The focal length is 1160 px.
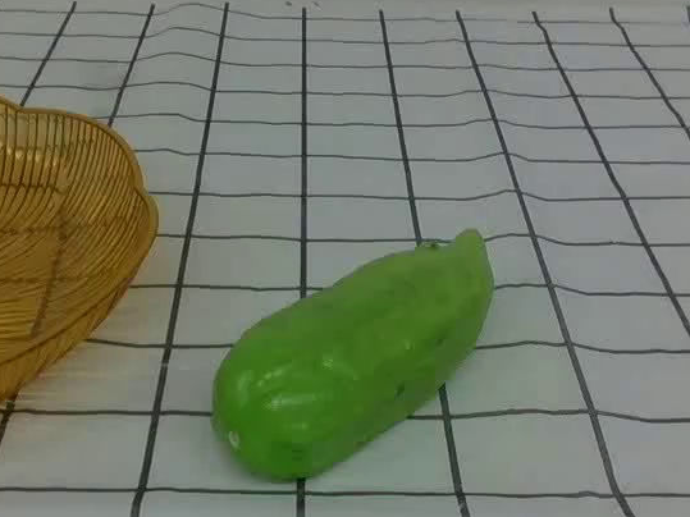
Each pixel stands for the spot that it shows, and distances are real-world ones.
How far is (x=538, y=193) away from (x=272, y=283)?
0.143 metres

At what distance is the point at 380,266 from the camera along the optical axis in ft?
1.252

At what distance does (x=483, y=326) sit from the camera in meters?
0.430

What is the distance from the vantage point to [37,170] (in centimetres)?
48.9

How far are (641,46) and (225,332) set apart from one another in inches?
14.97

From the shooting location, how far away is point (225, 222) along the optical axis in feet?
1.625

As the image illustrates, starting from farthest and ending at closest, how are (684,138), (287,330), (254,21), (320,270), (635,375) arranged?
(254,21) → (684,138) → (320,270) → (635,375) → (287,330)

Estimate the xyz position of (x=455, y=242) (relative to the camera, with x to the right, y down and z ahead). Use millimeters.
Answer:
(38, -5, 407)

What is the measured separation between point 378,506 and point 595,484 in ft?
0.225

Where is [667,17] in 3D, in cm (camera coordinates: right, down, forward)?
(20.0, -14.9, 74.3)

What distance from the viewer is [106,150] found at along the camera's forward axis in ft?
1.536

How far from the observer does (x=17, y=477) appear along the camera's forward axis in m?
0.348

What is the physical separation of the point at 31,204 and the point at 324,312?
183mm

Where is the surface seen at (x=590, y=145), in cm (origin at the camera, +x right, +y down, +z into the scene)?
(12.0, -5.5, 57.7)

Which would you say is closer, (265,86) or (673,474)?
(673,474)

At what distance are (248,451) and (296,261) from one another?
0.479 feet

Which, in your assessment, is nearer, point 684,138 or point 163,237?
point 163,237

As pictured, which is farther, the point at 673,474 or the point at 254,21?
the point at 254,21

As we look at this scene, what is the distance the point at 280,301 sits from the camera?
44.3 cm

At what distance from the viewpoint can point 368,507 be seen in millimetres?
342

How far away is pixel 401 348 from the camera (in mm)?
356

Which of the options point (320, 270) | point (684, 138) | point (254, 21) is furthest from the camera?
point (254, 21)
